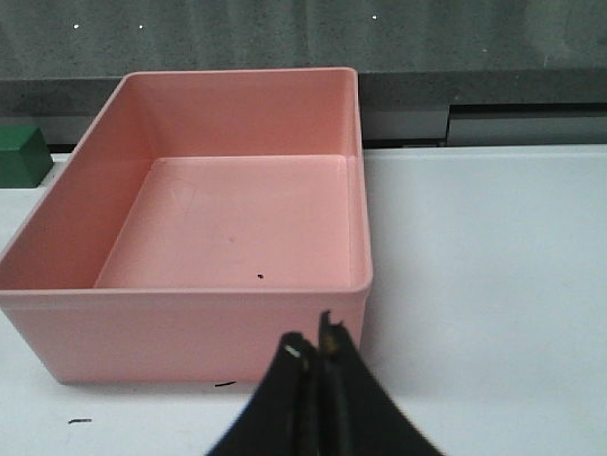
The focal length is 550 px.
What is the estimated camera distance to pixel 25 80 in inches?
23.57

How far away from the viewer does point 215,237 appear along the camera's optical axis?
525 millimetres

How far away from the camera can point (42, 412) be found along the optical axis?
391 millimetres

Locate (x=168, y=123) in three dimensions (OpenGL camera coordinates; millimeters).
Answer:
(-148, 115, -609)

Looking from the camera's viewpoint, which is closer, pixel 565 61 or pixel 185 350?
pixel 185 350

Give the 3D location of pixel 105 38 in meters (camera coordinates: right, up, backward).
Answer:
(-0.241, 0.230, -0.677)

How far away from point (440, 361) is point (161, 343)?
0.20 metres

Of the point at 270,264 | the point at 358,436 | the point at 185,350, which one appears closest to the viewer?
the point at 358,436

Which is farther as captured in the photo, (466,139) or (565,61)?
(466,139)

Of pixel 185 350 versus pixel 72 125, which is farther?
pixel 72 125

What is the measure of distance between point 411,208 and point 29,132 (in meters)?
0.41

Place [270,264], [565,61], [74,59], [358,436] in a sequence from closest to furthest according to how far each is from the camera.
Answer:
[358,436] → [270,264] → [565,61] → [74,59]

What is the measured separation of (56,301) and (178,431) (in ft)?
0.39

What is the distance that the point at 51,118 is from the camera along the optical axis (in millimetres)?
630

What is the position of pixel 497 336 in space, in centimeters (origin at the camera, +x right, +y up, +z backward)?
(14.8, -8.3, -42.7)

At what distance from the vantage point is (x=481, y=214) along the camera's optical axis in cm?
54.1

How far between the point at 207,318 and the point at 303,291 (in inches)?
2.58

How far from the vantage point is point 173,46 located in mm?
652

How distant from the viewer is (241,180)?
59.6cm

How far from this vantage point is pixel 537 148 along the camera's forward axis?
62.6 centimetres

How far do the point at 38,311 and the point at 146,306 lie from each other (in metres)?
0.07

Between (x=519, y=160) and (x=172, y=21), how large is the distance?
18.07 inches

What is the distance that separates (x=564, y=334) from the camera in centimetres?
42.5
